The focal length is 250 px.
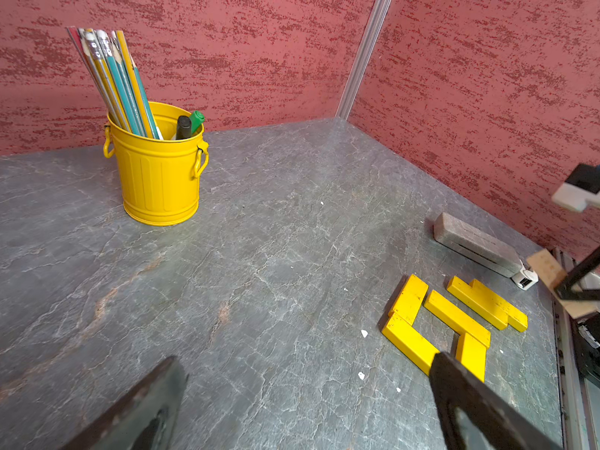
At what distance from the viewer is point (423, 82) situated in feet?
2.405

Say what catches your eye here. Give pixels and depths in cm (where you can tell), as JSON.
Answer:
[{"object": "green marker", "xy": [197, 119]}, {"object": "table", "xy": [261, 252], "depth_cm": 35.8}]

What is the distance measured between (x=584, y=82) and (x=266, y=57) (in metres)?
0.706

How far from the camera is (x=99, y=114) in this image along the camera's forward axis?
0.409 meters

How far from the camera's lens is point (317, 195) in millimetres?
503

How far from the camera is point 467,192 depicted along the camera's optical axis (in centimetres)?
74.1

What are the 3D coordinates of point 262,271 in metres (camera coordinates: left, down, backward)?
(0.049, 0.057, -0.337)

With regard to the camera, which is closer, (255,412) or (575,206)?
(255,412)

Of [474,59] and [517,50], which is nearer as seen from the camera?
[517,50]

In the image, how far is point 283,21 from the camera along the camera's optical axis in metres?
0.539

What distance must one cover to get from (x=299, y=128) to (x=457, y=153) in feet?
1.541

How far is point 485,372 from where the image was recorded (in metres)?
0.323

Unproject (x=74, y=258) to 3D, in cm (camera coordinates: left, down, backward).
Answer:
(24.1, 3.3, -27.8)

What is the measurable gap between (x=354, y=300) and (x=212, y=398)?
20.0cm

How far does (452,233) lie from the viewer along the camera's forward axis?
48.8cm

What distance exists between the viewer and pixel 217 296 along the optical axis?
294 mm

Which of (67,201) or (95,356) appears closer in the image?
(95,356)

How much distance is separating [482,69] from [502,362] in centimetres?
66.1
